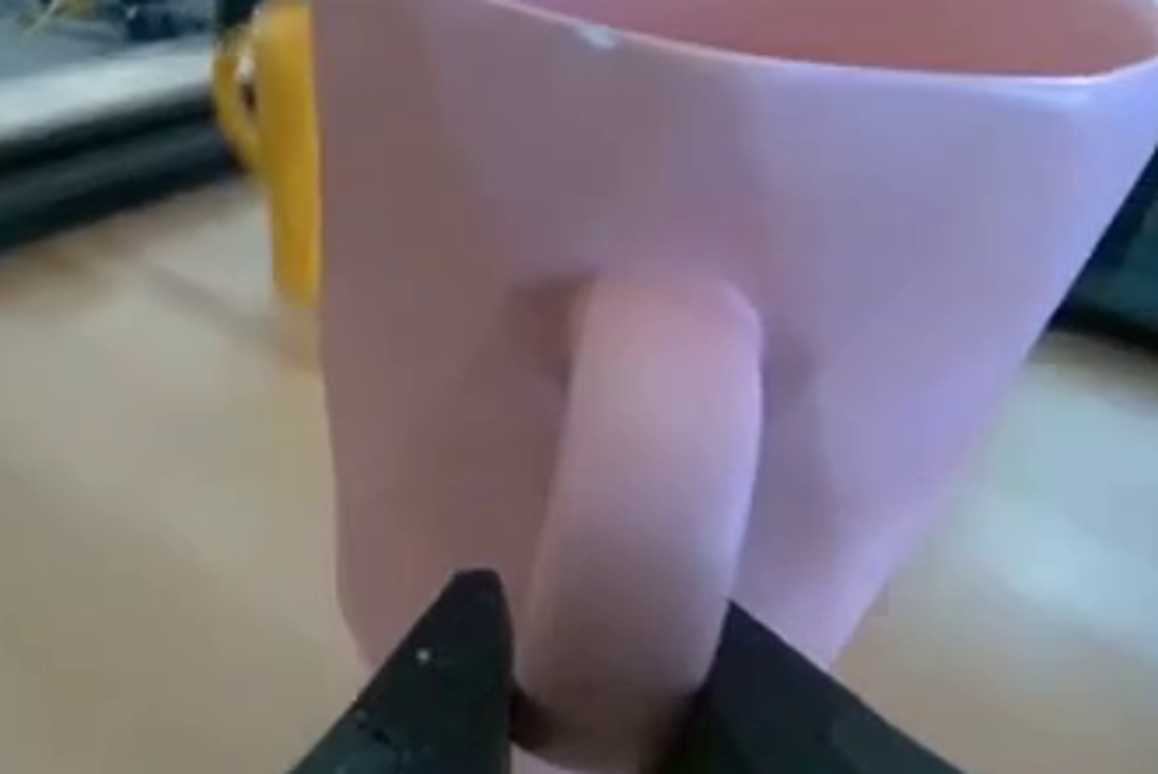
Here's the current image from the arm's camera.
> Compute the depth of the pink handle @ (645, 520) in camera coordinates.
about 8.1 centimeters
> Compute the depth of the yellow-checked mug @ (274, 124) in camera coordinates.
about 39.7 centimeters
> Compute the depth of the pink mug @ (746, 117) in camera coordinates.
about 8.6 centimeters
